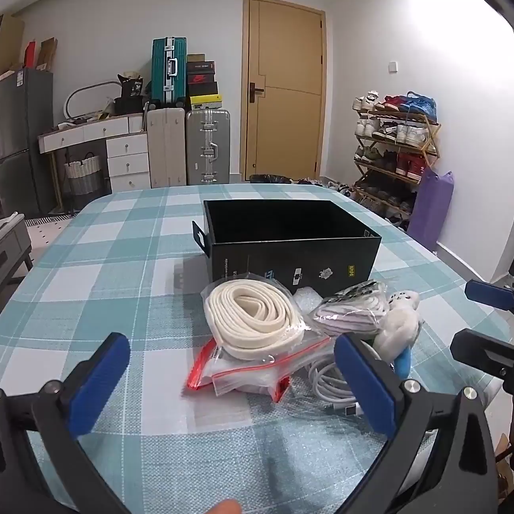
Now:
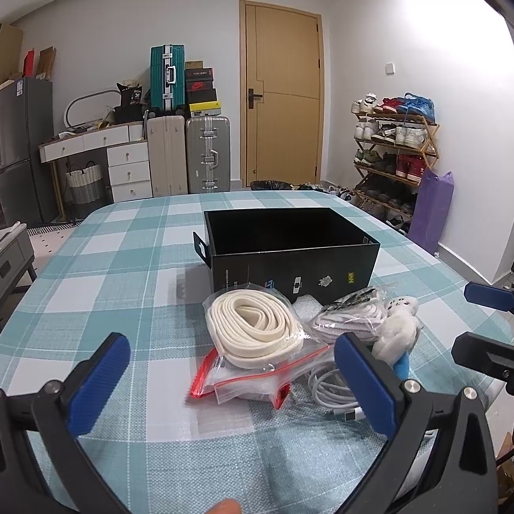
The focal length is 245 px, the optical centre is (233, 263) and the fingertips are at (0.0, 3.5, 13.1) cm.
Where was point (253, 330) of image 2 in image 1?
[253, 320]
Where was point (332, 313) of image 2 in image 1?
[334, 305]
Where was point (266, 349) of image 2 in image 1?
[265, 340]
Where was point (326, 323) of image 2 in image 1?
[327, 314]
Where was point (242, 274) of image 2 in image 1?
[241, 264]
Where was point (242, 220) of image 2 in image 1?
[242, 210]
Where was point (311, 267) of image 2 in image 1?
[312, 259]
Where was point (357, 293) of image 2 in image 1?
[358, 286]
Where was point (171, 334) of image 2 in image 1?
[168, 324]
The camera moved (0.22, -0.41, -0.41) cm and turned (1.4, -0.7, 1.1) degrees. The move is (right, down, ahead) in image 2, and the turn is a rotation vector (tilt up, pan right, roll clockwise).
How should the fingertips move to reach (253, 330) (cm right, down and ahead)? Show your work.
Same point in image 1: (253, 320)
Lens distortion: small
Without the rotation = (253, 320) rotated by (-1.4, 0.7, -1.1) degrees = (257, 326)
Parallax in x = 257 − 253 = 4 px, too small to triangulate
Estimated depth ≈ 16.2 cm
Right of the camera ≈ 1.4 cm
Down from the camera ≈ 4.6 cm
Offset = (right, down, depth) − fingertips = (1.4, 4.6, 16.2) − (0.0, 3.5, 13.1) = (1.4, 1.1, 3.1) cm
Between the fingers? no
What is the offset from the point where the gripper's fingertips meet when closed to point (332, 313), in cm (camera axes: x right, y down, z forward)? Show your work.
Same point in image 1: (334, 305)
Lens distortion: small
Without the rotation = (334, 305) rotated by (-1.4, 0.7, -1.1) degrees = (339, 309)
Parallax in x = 339 − 332 = 7 px, too small to triangulate
Estimated depth ≈ 16.1 cm
Right of the camera ≈ 7.1 cm
Down from the camera ≈ 3.6 cm
Offset = (right, down, depth) − fingertips = (7.1, 3.6, 16.1) − (0.0, 3.5, 13.1) = (7.1, 0.1, 3.0) cm
Between the fingers? no
